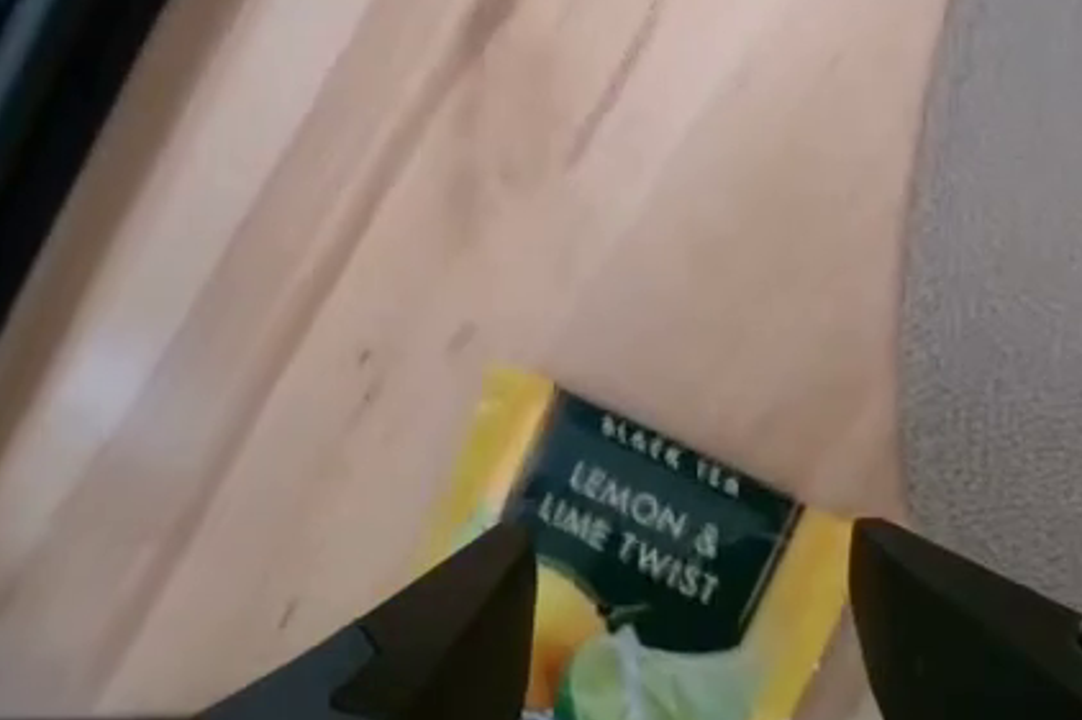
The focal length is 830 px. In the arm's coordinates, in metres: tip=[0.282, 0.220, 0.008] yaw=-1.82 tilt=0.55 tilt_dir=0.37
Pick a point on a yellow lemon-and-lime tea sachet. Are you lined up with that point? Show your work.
Yellow lemon-and-lime tea sachet: pixel (693, 577)
Spot straight below the gripper: (712, 557)
Offset right in the picture ≈ -0.002 m
Offset up in the picture ≈ -0.003 m
Picture right, in the arm's axes = (cos(yaw), sin(yaw)) = (cos(-1.82), sin(-1.82)) = (-0.247, -0.969)
Picture up, in the arm's axes = (-sin(yaw), cos(yaw)) = (0.969, -0.247)
Move = offset right * picture right + offset up * picture up = -0.002 * (-0.247, -0.969) + (-0.003) * (0.969, -0.247) = (-0.002, 0.003) m
Goal = tip + move = (0.282, 0.220) + (-0.002, 0.003) = (0.280, 0.223) m
Length of the move = sqrt((-0.002)^2 + 0.003^2) = 0.004 m
Lined up (within 0.02 m)? 0.004 < 0.02, so yes
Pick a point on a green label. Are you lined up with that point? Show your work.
Green label: pixel (662, 526)
Spot straight below the gripper: (712, 557)
Offset right in the picture ≈ -0.007 m
Offset up in the picture ≈ 0.004 m
Picture right, in the arm's axes = (cos(yaw), sin(yaw)) = (cos(-1.82), sin(-1.82)) = (-0.247, -0.969)
Picture up, in the arm's axes = (-sin(yaw), cos(yaw)) = (0.969, -0.247)
Move = offset right * picture right + offset up * picture up = -0.007 * (-0.247, -0.969) + 0.004 * (0.969, -0.247) = (0.006, 0.006) m
Goal = tip + move = (0.282, 0.220) + (0.006, 0.006) = (0.288, 0.226) m
Length of the move = sqrt(0.006^2 + 0.006^2) = 0.008 m
Lined up (within 0.02 m)? 0.008 < 0.02, so yes
